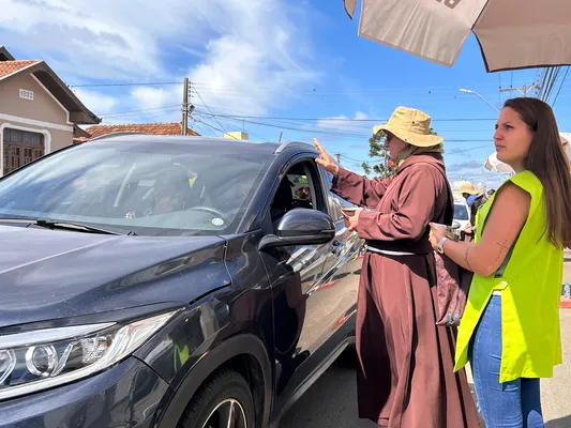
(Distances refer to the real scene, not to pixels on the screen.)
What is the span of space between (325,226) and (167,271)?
0.93 meters

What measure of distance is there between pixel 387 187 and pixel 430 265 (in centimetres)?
59

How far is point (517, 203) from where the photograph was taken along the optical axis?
6.10ft

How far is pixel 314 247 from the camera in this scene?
2.94 metres

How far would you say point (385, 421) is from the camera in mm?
2754

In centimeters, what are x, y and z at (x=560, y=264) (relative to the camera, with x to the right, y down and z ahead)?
(118, 22, 200)

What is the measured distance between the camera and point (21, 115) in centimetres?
1911

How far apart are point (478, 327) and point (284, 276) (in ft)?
3.06

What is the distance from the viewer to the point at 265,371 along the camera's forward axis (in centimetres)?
217

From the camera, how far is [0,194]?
283cm

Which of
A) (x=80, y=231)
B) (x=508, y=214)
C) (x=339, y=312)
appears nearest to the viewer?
(x=508, y=214)

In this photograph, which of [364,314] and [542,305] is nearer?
[542,305]

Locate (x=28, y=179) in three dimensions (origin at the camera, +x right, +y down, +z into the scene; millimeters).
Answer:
(-1484, -202, 2941)

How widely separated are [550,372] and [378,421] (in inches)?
44.2

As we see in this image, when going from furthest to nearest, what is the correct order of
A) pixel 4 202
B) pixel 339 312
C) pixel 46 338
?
pixel 339 312
pixel 4 202
pixel 46 338

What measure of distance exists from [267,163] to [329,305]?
0.98m

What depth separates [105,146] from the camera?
10.5ft

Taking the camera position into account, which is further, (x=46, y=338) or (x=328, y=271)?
(x=328, y=271)

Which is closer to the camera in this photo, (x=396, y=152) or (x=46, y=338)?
(x=46, y=338)

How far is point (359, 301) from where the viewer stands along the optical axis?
2812 millimetres

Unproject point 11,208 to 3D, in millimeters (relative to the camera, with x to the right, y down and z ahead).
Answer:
(-1411, -30, 2628)

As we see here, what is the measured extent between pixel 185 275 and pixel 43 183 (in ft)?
4.71

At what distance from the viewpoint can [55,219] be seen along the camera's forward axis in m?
2.42
